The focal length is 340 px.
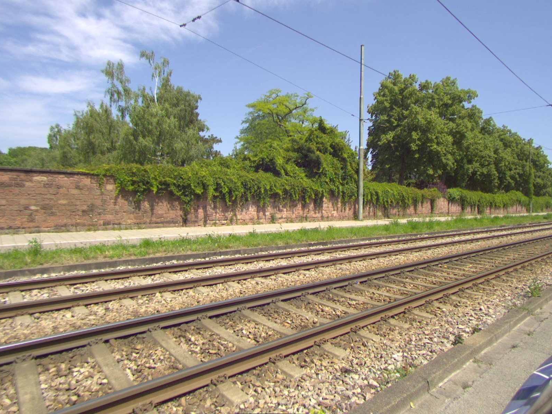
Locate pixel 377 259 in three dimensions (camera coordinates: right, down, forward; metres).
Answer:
(2.74, 1.37, 9.31)

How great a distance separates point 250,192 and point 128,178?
603cm

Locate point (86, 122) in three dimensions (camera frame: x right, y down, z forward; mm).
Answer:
(-21123, -9016, 37572)

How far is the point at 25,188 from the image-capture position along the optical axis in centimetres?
1116

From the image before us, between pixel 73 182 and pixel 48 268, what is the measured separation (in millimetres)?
6448

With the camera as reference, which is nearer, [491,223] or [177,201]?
[177,201]

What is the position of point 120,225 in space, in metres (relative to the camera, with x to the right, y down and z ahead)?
(-6.03, 0.68, 13.14)

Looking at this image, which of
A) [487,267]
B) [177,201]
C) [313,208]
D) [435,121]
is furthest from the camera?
[435,121]

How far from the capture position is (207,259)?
317 inches

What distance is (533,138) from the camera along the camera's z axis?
78225mm

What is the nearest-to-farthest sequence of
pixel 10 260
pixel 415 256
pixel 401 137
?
pixel 10 260
pixel 415 256
pixel 401 137

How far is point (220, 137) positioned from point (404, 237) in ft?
156

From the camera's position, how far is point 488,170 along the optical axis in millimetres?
49788

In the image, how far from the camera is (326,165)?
21.1 metres

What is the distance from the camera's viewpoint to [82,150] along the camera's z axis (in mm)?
39605

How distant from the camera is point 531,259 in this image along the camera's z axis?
9299 millimetres

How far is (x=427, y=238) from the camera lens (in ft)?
49.5

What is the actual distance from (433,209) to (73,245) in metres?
31.4

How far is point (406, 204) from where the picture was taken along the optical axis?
95.4 feet

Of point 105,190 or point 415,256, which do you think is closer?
point 415,256

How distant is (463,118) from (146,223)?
34.8 metres

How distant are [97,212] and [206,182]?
14.6ft

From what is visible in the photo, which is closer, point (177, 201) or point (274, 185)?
point (177, 201)
